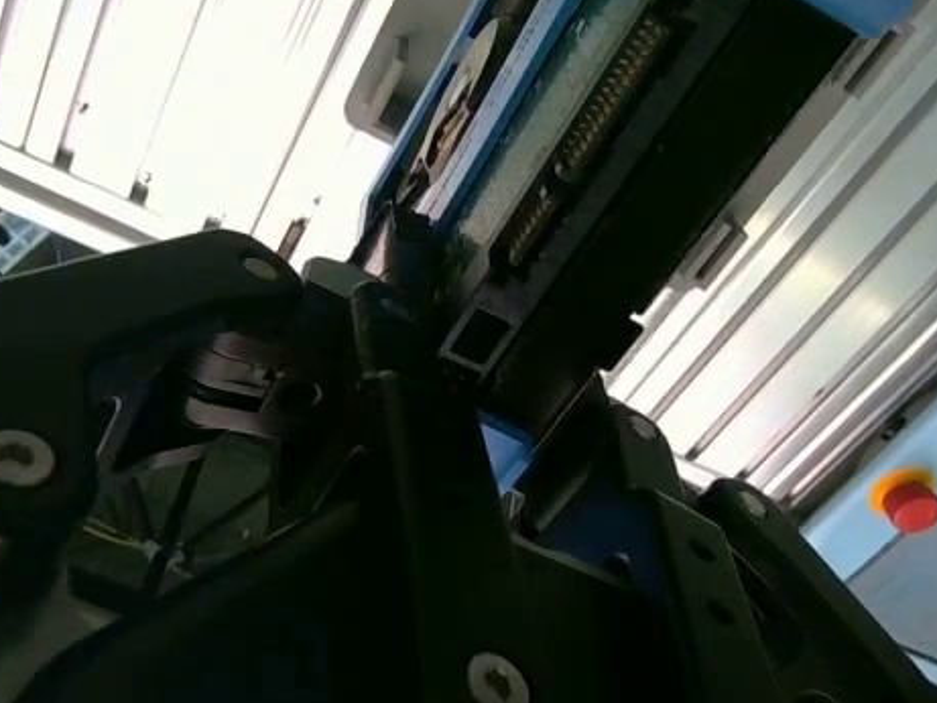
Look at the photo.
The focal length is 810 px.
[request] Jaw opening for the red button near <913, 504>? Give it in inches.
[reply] 1.2in.
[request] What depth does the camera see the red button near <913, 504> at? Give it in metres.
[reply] 0.449m.
